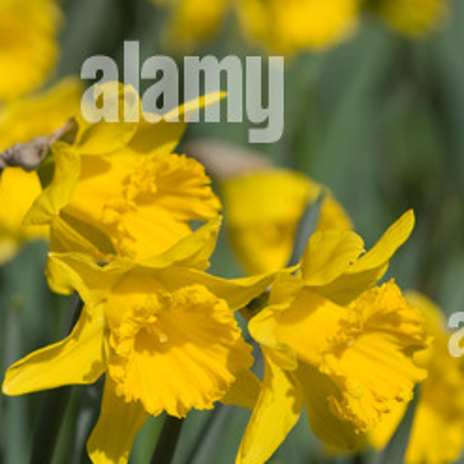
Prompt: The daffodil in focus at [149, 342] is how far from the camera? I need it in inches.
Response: Somewhere near 22.2 inches.

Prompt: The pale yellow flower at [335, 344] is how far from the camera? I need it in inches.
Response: Somewhere near 21.8 inches.

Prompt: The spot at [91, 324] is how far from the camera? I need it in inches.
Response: Somewhere near 22.0 inches.

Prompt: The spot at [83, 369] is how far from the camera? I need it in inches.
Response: Somewhere near 21.9 inches.

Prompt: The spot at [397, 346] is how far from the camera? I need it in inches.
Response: Somewhere near 22.3 inches.

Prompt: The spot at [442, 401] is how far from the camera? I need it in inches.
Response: Somewhere near 26.9 inches.

